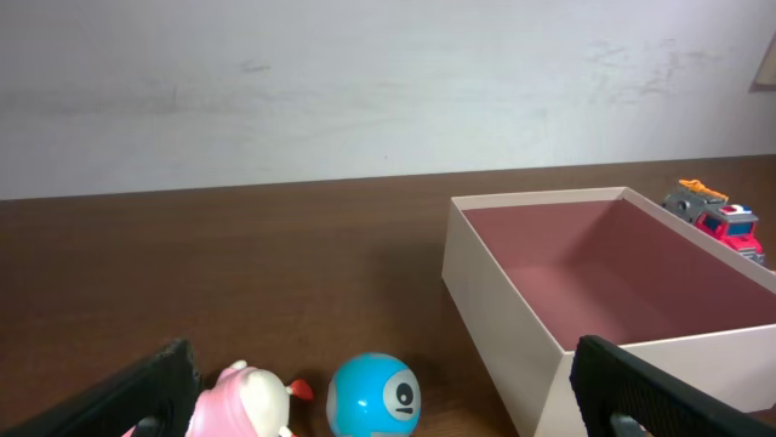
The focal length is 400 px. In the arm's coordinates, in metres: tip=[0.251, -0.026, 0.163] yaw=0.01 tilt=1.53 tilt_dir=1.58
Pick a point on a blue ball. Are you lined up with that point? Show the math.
Blue ball: at (372, 401)
Going straight down, the gripper lands: below the image
Error right in the image ≈ -0.005 m
Error up in the image ≈ 0.080 m
Image right, in the arm's axes = (cos(yaw), sin(yaw)) = (cos(0.01), sin(0.01)) = (1.000, 0.010)
Image up, in the arm's axes = (-sin(yaw), cos(yaw)) = (-0.010, 1.000)
Move = error right × image right + error up × image up = -0.005 × (1.000, 0.010) + 0.080 × (-0.010, 1.000) = (-0.006, 0.080) m
Goal = tip + move = (0.251, -0.026) + (-0.006, 0.080) = (0.245, 0.054) m
Distance to move = √((-0.006)² + 0.080²) = 0.080 m
Lined up (within 0.02 m)? 0.080 ≥ 0.02, so no
